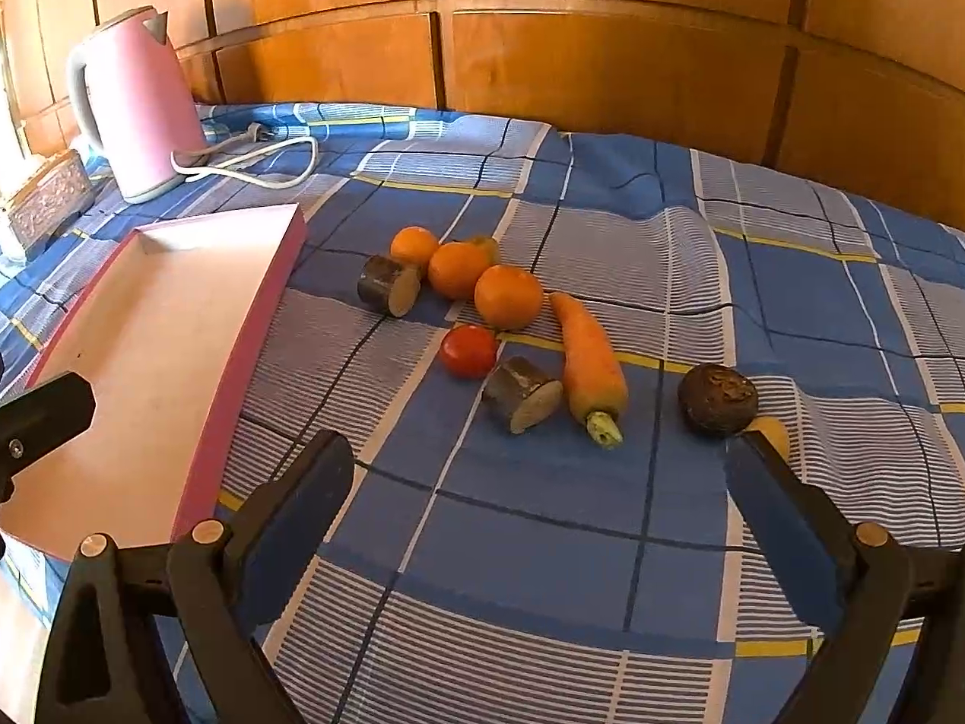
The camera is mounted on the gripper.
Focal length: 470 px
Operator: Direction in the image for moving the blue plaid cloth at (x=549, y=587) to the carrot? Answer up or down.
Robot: up
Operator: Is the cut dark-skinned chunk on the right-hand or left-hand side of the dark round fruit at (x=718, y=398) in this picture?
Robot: left
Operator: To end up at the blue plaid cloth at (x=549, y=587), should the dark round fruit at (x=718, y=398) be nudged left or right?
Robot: left
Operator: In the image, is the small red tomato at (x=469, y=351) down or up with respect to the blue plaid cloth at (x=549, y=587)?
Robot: up
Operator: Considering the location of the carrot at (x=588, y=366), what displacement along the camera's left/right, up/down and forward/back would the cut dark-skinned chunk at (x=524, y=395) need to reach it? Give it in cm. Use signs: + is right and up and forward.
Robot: [+3.1, +1.0, +1.7]
